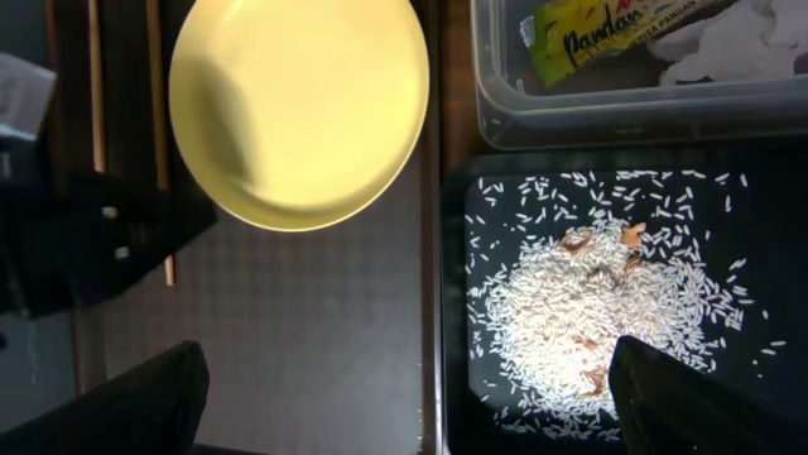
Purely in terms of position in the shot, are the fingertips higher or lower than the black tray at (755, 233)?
lower

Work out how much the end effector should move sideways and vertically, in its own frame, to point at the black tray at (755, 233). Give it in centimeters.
right: 19.6; down: 2.6

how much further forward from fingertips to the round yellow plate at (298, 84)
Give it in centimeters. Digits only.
22.7

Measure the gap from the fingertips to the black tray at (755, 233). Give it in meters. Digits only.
0.238

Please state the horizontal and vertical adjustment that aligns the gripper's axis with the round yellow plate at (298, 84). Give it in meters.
left: 0.072; up: 0.043

